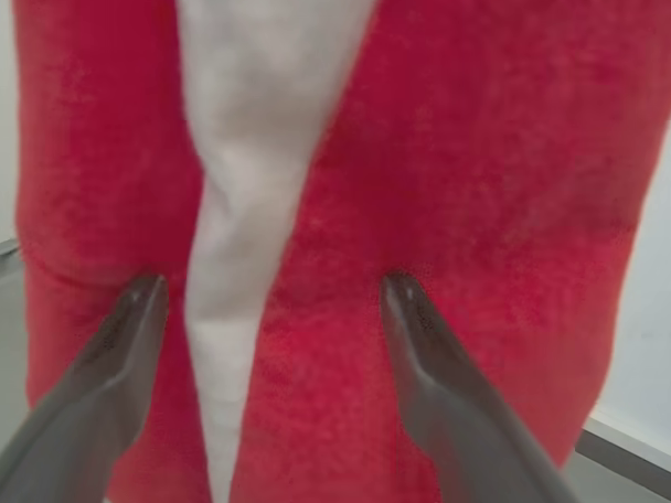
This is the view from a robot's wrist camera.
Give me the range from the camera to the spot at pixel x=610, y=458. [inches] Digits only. 25.5
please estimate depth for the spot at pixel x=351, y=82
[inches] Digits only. 3.8
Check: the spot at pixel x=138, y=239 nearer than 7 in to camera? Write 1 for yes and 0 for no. 1
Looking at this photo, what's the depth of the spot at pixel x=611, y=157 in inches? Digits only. 4.4
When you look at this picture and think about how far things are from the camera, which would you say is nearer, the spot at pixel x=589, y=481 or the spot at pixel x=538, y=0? spot at pixel x=538, y=0
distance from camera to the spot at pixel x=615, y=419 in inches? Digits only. 24.8
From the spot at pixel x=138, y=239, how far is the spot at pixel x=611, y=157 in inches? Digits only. 3.8
